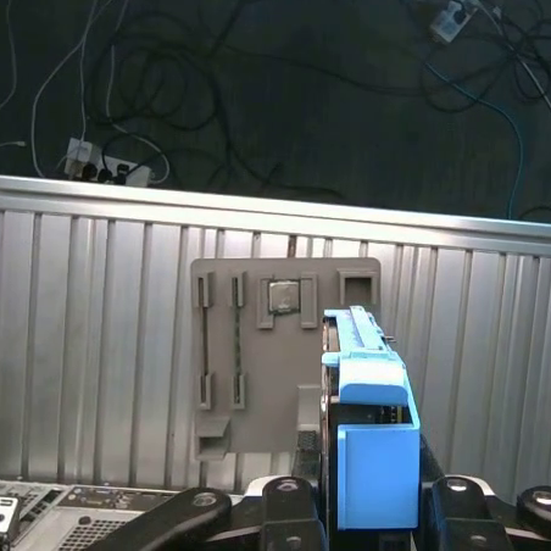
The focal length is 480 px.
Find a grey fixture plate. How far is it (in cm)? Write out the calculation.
Pixel: (260, 356)
Opposite edges: (286, 259), (286, 451)
Apparent size = 451 - 259 = 192 px
Physical size ~ 21.5 cm
Depth = focal length * physical size / apparent size = 480 * 21.5 / 192 = 53.8 cm
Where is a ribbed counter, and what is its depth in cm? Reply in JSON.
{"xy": [72, 332], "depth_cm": 52.4}
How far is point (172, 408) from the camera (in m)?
0.536
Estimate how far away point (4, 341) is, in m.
0.522
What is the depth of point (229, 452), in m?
0.537
